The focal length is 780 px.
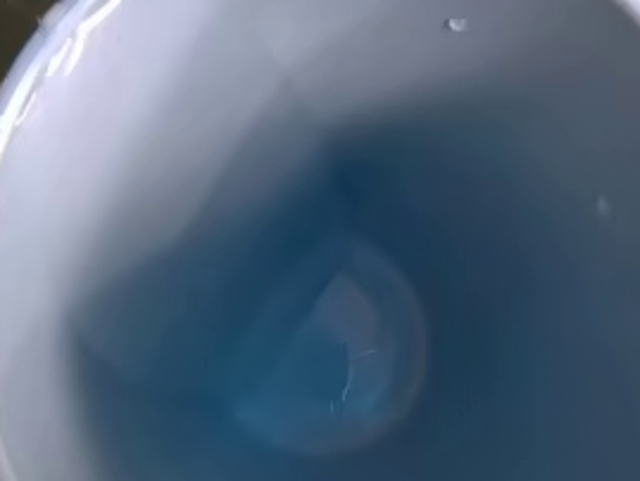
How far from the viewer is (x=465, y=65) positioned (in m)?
0.098

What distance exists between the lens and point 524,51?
0.091 metres

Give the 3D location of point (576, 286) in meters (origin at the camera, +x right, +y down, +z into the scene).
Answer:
(0.034, 0.006, 0.106)

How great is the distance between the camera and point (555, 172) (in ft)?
0.336

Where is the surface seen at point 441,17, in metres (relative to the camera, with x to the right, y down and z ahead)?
(0.014, -0.026, 0.092)

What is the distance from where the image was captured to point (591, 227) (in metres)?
0.101

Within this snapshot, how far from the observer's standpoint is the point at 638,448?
3.57 inches

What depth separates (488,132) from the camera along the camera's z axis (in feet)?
0.350

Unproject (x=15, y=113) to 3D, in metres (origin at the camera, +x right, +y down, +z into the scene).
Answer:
(-0.029, -0.012, 0.071)

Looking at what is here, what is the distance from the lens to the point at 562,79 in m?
0.091

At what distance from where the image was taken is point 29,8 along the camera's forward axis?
0.836 ft

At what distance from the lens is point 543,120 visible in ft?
0.323
